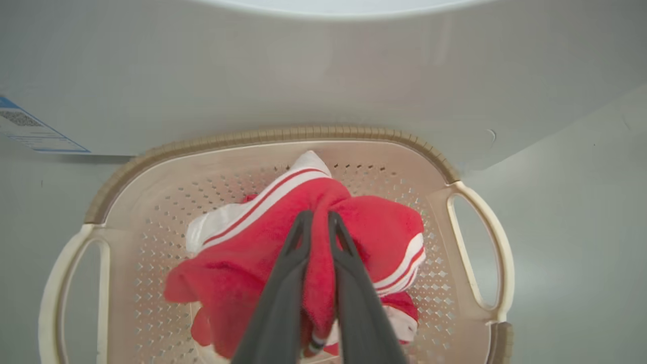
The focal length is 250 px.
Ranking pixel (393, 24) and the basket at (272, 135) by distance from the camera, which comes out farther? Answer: The basket at (272, 135)
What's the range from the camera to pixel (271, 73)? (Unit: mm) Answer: 170mm
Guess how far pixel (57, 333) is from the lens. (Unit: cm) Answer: 12.7cm
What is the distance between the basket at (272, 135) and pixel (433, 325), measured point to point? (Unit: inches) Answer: 8.3in
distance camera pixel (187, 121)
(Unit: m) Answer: 0.222m
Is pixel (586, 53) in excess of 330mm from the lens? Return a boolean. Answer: False
